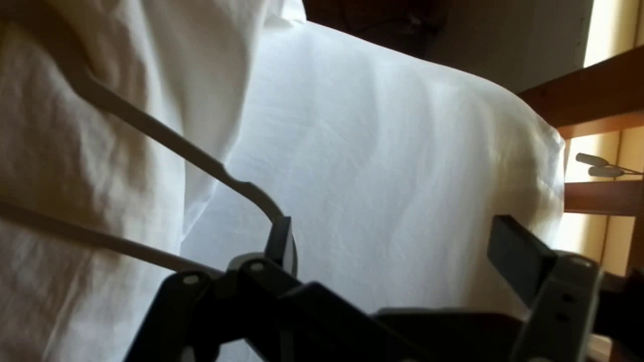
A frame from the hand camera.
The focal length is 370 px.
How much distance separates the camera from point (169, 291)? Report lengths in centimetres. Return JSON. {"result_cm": 10.3}
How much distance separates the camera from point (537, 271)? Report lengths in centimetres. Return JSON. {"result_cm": 12.7}
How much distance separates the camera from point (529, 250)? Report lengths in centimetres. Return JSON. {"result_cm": 13.0}
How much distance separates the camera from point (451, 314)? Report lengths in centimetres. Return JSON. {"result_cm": 9.6}
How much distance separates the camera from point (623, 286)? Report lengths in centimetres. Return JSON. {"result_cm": 11.2}
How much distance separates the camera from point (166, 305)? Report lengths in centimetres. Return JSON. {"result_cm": 9.7}
